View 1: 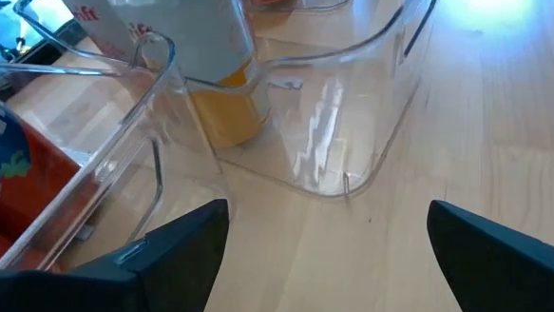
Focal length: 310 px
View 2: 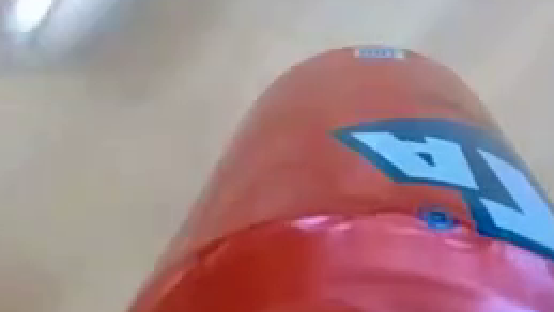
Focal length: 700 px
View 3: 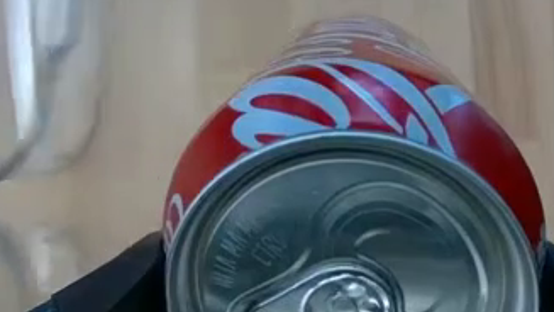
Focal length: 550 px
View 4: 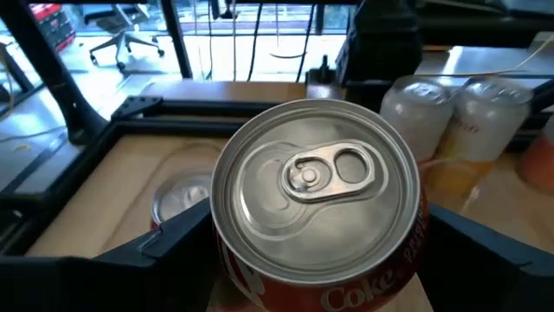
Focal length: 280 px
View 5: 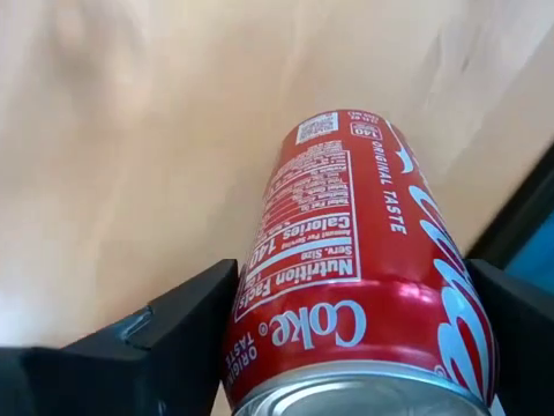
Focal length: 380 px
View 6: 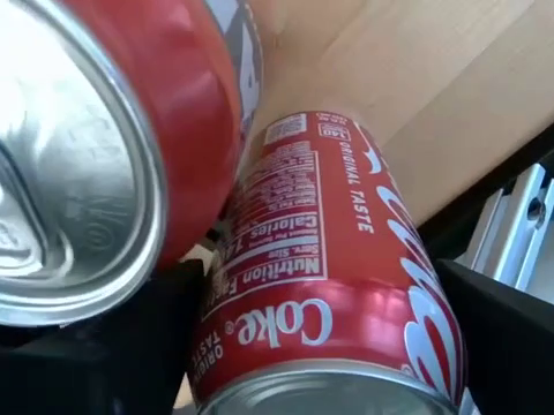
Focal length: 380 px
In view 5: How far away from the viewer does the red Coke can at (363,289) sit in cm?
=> 6.4
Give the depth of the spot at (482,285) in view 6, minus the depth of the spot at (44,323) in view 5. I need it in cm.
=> -10.7
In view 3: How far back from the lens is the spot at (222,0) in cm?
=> 27.4
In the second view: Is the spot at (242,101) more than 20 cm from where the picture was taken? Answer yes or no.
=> Yes
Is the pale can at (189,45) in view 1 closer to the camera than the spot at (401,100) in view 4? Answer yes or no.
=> Yes
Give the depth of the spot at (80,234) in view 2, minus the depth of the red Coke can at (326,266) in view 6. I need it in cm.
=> 21.8
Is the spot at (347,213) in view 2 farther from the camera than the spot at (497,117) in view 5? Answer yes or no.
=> No
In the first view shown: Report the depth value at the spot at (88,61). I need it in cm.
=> 37.9
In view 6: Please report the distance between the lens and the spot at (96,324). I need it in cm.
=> 6.5
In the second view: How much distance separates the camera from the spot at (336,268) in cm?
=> 6.7
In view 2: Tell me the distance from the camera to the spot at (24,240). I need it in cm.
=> 28.8
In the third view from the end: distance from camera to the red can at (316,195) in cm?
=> 7.3
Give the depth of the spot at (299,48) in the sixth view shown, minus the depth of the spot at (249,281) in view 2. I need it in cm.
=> 8.0
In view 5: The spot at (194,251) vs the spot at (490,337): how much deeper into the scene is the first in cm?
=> 11.7
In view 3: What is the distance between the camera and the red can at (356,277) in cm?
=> 8.4
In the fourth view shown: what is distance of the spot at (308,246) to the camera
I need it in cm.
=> 7.0
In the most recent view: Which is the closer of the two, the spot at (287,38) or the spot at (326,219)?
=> spot at (326,219)
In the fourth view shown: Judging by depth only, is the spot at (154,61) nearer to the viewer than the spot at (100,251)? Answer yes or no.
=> No
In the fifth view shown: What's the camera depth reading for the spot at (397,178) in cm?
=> 9.8
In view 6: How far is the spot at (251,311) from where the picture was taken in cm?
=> 6.9
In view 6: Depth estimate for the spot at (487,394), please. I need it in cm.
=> 7.9
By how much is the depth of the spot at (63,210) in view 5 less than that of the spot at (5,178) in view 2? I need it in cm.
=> 11.5
